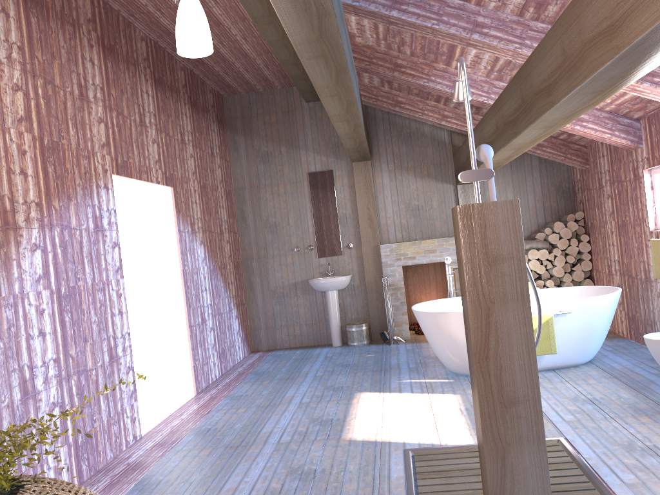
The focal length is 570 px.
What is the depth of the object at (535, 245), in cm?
730.2
